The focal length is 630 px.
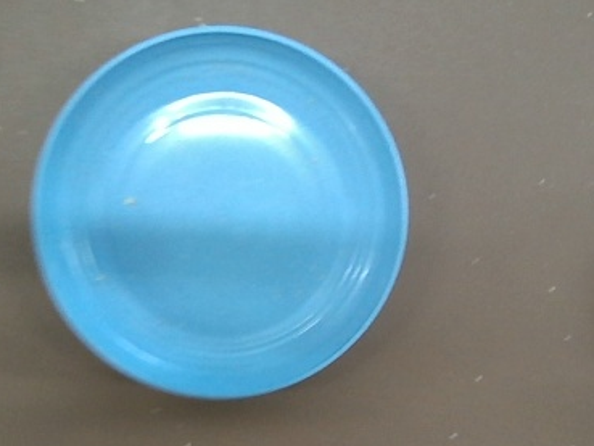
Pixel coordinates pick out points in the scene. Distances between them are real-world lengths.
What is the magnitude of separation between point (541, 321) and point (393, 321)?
0.096 metres

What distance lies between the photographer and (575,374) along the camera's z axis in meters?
0.409

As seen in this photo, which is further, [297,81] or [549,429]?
[549,429]

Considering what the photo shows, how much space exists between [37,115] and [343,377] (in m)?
0.234

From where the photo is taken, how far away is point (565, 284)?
39.9cm

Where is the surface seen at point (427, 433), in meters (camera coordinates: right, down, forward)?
(0.084, 0.136, 0.398)

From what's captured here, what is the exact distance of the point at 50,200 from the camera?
1.052ft

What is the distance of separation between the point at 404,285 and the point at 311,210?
77 millimetres

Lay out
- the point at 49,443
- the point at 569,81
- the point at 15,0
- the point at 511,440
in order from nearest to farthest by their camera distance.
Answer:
the point at 15,0 < the point at 49,443 < the point at 569,81 < the point at 511,440

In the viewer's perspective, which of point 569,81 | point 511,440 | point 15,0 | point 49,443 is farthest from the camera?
point 511,440

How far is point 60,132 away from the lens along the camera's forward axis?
312 millimetres

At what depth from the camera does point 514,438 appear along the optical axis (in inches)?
16.11

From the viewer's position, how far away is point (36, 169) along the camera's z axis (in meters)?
0.335

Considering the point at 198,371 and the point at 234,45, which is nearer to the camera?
the point at 234,45

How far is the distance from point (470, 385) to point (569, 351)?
0.067m

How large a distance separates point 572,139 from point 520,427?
0.184 meters

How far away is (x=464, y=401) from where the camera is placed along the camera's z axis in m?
0.399

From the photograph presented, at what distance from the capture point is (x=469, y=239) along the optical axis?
38.4cm

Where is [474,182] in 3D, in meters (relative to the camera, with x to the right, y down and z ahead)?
(0.103, -0.023, 0.379)

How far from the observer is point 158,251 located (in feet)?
1.138

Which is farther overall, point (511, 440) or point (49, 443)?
point (511, 440)

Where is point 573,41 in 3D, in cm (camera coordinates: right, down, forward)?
(15.6, -10.2, 37.7)

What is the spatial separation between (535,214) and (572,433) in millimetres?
152
